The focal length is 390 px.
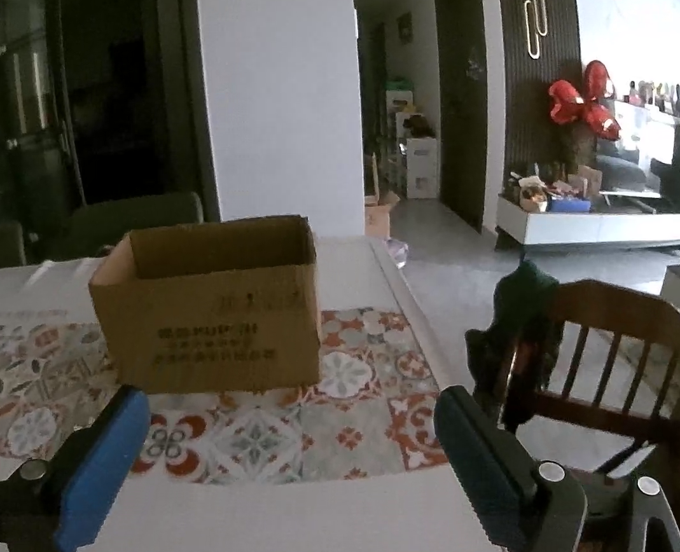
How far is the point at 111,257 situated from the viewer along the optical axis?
0.385 metres

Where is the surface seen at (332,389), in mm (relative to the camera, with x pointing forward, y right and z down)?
(417, -7, 124)

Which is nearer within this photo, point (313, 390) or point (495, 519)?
point (495, 519)

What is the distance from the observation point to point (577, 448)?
109.8 cm

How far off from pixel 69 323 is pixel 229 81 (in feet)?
3.688

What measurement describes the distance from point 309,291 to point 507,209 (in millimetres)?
2276

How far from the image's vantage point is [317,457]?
331mm

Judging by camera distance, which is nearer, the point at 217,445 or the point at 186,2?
the point at 217,445

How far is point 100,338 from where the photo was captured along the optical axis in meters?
0.496

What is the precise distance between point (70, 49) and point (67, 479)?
1.931 meters

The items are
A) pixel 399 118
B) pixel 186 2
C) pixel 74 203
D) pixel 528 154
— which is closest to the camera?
pixel 186 2

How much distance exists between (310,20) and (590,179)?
2023 millimetres

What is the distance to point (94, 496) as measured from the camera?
6.6 cm

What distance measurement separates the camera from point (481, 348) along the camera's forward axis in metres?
0.558

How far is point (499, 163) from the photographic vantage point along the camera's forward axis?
2413 millimetres

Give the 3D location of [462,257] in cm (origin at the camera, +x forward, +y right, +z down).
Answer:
(248.2, 80.6, -11.7)

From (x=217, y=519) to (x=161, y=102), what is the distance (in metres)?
1.674

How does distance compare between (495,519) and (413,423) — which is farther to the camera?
(413,423)

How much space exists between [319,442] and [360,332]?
0.191m

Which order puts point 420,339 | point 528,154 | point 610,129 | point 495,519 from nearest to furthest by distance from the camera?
point 495,519 → point 420,339 → point 610,129 → point 528,154

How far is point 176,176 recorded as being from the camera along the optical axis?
1.582m

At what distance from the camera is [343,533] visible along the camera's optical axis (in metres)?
0.261

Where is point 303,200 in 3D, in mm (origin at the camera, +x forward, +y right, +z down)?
(1557, -146, -304)
